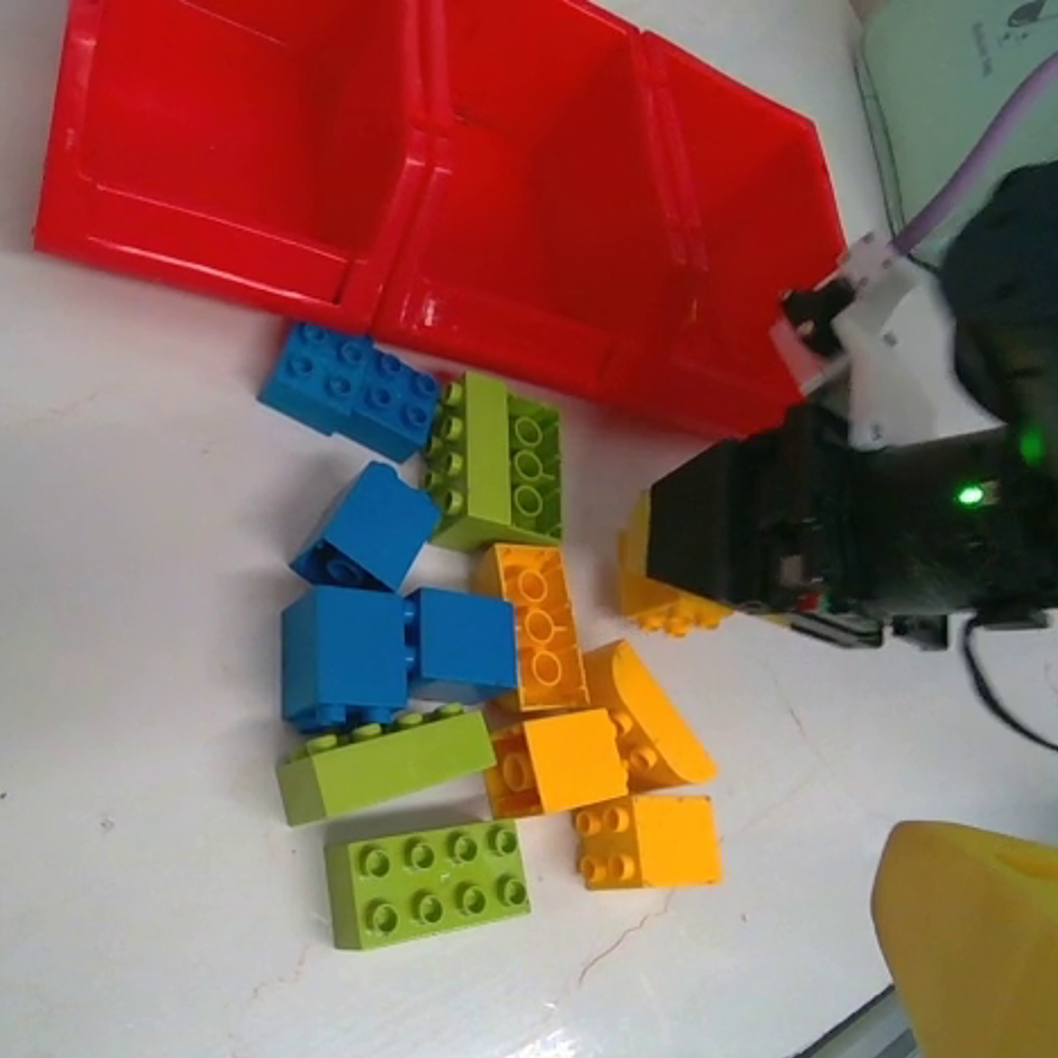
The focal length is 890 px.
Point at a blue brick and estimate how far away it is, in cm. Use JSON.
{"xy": [365, 543], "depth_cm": 29.9}
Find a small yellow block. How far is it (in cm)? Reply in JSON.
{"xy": [643, 842], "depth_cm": 31.1}
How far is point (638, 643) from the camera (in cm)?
38.5
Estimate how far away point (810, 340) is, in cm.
31.8
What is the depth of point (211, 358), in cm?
33.2
